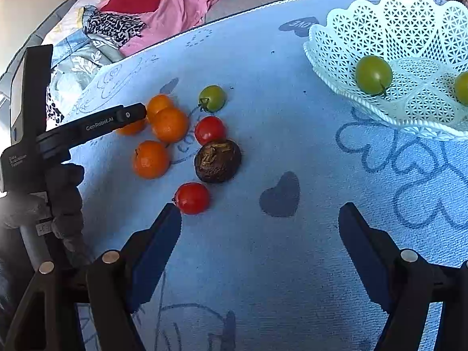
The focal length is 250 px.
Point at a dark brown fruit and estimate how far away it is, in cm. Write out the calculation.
Pixel: (217, 163)
Opposite edges: (194, 164), (241, 159)
Size in pixels = sqrt((241 - 194)^2 + (164 - 159)^2) = 47 px
Physical size: about 3.9 cm
Distance = focal length * physical size / size in pixels = 250 * 3.9 / 47 = 20.7 cm
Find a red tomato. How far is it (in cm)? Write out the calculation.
Pixel: (192, 195)
Opposite edges: (191, 182), (191, 214)
Size in pixels = 214 - 182 = 32 px
Physical size: about 2.5 cm
Distance = focal length * physical size / size in pixels = 250 * 2.5 / 32 = 19.5 cm
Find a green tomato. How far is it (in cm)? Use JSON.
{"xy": [375, 76], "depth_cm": 18.3}
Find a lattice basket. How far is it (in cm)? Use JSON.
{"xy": [428, 41], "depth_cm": 20.8}
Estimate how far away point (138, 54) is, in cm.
50.3
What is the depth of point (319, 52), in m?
0.205
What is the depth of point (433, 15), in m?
0.196
